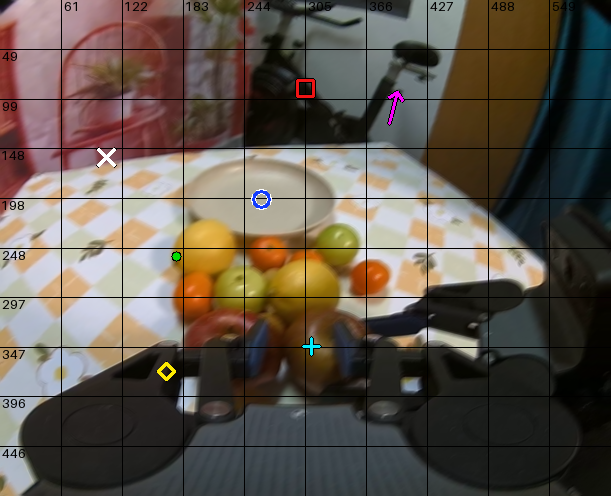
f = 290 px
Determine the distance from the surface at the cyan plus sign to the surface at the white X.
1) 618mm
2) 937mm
2
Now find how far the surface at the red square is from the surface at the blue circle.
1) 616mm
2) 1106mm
2
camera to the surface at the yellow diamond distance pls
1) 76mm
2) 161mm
1
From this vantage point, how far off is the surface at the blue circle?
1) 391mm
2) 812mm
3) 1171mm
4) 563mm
1
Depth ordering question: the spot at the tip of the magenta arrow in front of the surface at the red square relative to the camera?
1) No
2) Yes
2
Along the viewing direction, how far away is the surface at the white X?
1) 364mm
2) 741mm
2
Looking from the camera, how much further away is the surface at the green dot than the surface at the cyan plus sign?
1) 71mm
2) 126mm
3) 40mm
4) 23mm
1
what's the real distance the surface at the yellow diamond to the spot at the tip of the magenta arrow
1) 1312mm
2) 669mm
1
